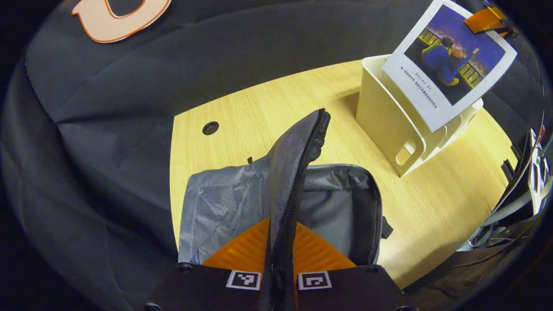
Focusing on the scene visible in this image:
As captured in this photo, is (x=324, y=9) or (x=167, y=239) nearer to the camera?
(x=324, y=9)

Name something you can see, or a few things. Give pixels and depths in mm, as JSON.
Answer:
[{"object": "light wooden tabletop", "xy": [255, 108], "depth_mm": 550}]

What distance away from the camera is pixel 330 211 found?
326 mm

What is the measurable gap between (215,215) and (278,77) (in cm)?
54.4

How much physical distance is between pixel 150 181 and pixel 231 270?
0.684m

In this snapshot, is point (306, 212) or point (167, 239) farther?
point (167, 239)

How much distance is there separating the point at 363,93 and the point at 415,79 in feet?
0.477

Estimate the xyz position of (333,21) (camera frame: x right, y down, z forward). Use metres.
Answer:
(0.184, -0.480, 0.426)

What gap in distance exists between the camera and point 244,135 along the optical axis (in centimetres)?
49.6

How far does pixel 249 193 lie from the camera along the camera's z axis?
1.209ft

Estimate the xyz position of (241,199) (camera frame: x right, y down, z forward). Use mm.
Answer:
(-70, 101, 362)

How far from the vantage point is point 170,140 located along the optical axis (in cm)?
61.8

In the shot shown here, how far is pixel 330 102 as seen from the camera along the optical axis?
0.519m

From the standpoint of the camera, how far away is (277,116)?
51.6 centimetres

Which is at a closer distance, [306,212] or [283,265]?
[283,265]

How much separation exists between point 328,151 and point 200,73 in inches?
17.67

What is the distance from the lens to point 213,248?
0.967ft

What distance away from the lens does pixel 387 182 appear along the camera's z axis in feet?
1.167
